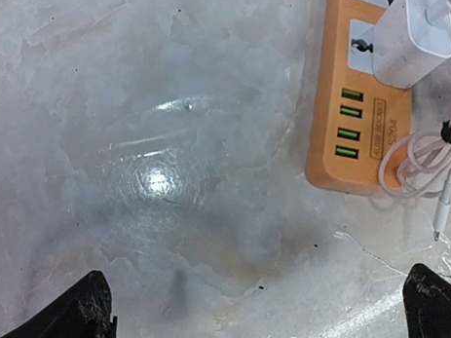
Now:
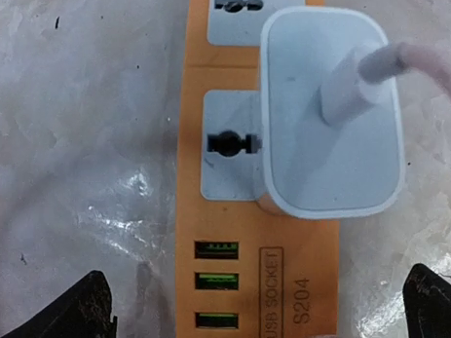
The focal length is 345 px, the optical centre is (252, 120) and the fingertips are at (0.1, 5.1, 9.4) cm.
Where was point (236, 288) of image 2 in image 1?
[360, 118]
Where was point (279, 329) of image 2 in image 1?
[381, 146]
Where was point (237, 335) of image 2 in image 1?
[358, 145]
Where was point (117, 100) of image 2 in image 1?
[276, 21]
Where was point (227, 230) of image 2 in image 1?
[359, 86]
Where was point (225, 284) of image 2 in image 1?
[354, 115]
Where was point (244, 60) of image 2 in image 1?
[369, 9]
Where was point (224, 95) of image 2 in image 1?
[360, 23]
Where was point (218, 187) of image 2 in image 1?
[356, 64]
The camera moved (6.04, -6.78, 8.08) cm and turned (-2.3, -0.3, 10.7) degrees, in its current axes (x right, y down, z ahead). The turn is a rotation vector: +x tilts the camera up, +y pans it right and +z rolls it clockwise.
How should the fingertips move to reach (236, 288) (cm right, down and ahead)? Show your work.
In image 1: (360, 118)
Lens distortion: too large to triangulate
Estimated depth ≈ 9.2 cm
Right of the camera ≈ -0.5 cm
Down from the camera ≈ 4.9 cm
From the fingertips = (right, down, depth) - fingertips = (-0.5, 4.9, 9.2) - (0.1, 5.1, 9.4) = (-0.6, -0.2, -0.2) cm
If I closed now, would that point be between the fingertips? yes
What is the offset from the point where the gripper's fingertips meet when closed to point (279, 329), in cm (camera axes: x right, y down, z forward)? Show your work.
In image 1: (381, 146)
Lens distortion: too large to triangulate
Estimated depth ≈ 8.9 cm
Right of the camera ≈ 0.8 cm
Down from the camera ≈ 6.2 cm
From the fingertips = (right, down, depth) - fingertips = (0.8, 6.2, 8.9) - (0.1, 5.1, 9.4) = (0.7, 1.1, -0.5) cm
If I closed now, would that point be between the fingertips? yes
